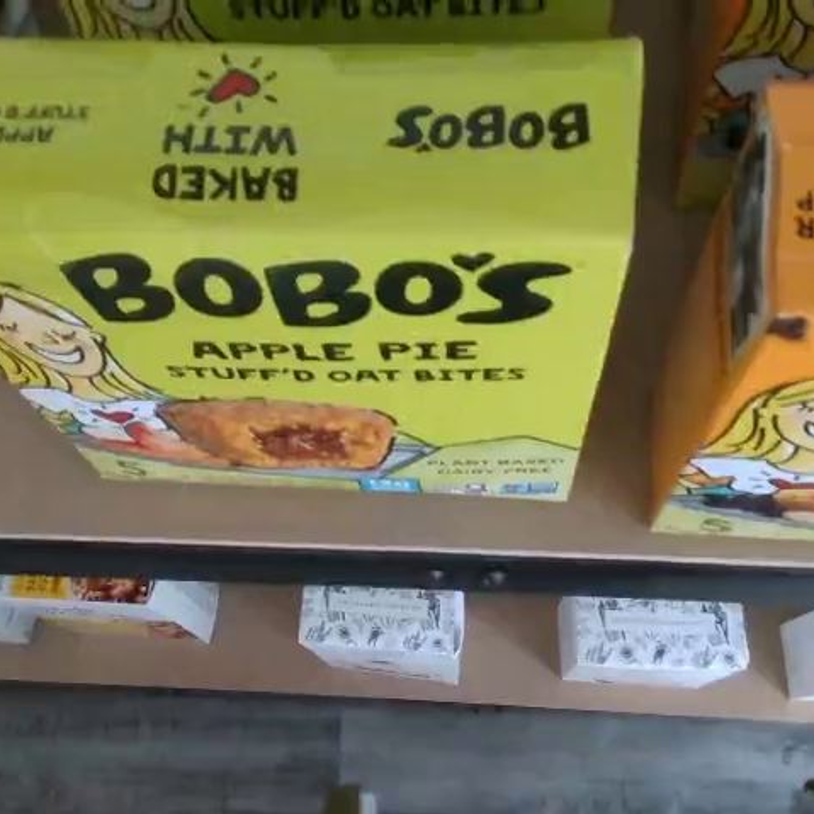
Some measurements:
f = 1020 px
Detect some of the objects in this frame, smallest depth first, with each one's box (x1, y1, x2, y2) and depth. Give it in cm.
- white patterned box: [559, 596, 749, 688]; 75.8 cm
- white patterned box: [299, 586, 466, 685]; 77.9 cm

